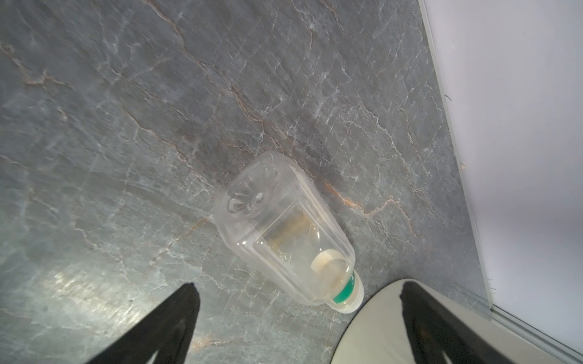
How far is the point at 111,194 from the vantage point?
0.126 meters

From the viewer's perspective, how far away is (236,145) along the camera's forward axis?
0.155m

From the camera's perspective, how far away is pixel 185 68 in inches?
5.19

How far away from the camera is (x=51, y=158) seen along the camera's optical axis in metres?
0.111

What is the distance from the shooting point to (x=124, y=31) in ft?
0.378

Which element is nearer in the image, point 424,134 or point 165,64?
point 165,64

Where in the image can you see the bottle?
(284, 233)

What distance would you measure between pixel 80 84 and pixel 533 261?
654 millimetres

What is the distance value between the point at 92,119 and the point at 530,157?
1.490 feet

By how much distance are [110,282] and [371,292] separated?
271mm

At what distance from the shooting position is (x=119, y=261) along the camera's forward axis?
0.134m

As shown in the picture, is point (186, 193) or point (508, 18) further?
point (508, 18)

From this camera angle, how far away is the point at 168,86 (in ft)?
0.425

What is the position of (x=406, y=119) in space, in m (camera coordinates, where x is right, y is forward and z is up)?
(0.130, 0.240, 0.066)

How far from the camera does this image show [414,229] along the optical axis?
29.1 cm

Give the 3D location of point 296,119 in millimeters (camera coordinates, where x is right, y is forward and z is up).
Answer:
(1, 174, 47)

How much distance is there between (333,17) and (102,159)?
0.195 meters
